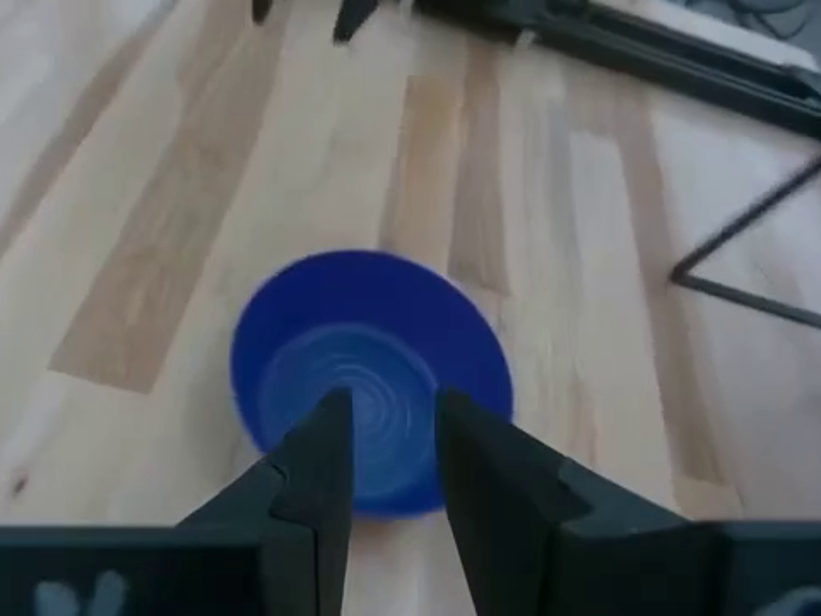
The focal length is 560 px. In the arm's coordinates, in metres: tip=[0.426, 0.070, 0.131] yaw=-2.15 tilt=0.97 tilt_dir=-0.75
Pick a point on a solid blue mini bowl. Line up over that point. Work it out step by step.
Solid blue mini bowl: pixel (360, 324)
Where the gripper would land: (278, 546)
Error right in the picture ≈ 0.033 m
Error up in the picture ≈ 0.104 m
Picture right, in the arm's axes = (cos(yaw), sin(yaw)) = (cos(-2.15), sin(-2.15)) = (-0.547, -0.837)
Picture up, in the arm's axes = (-sin(yaw), cos(yaw)) = (0.837, -0.547)
Move = error right × picture right + error up × picture up = 0.033 × (-0.547, -0.837) + 0.104 × (0.837, -0.547) = (0.069, -0.085) m
Target = tip + move = (0.426, 0.070) + (0.069, -0.085) = (0.495, -0.015) m
Distance to move = √(0.069² + (-0.085)²) = 0.109 m
Lined up already (within 0.02 m)? 0.109 ≥ 0.02, so no
